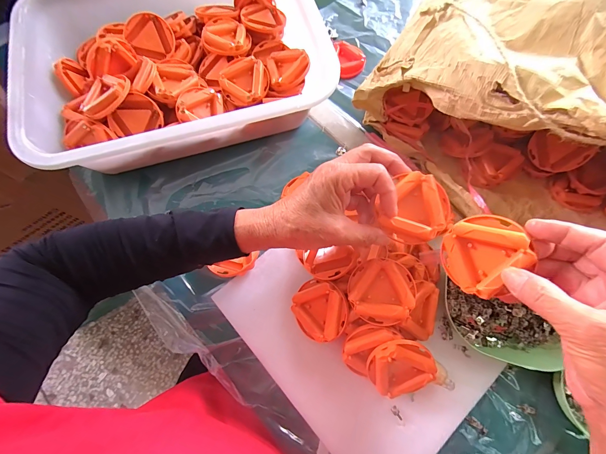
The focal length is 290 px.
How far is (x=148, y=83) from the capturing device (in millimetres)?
368

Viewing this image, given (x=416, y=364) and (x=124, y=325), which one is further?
(x=124, y=325)

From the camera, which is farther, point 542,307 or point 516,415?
point 516,415

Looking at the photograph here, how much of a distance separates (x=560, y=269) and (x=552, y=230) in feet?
0.128

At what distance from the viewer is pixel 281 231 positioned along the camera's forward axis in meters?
0.242

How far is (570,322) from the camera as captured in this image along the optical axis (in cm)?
17.0

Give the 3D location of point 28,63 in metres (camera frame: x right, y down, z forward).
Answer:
(-0.362, -0.215, 0.383)

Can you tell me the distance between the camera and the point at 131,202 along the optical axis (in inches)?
15.81

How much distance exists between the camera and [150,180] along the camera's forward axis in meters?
0.403

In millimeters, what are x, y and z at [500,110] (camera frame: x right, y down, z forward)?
(173, -102, 254)

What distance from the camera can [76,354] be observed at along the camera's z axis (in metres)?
1.086

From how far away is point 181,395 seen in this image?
1.082 feet

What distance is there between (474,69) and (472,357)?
0.283m

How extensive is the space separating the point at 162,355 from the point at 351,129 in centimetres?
106.3

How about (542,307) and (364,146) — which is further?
(364,146)

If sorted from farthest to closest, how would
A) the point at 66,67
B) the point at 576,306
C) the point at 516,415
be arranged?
the point at 66,67 > the point at 516,415 > the point at 576,306

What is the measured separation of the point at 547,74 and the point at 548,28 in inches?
2.25

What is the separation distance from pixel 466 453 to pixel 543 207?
314 mm

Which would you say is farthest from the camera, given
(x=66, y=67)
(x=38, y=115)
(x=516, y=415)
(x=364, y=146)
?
(x=66, y=67)

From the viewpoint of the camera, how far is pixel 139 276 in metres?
0.265

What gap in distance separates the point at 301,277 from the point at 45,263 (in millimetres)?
236

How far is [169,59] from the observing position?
40.9cm

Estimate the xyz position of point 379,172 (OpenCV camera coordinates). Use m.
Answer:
(0.063, -0.045, 0.236)
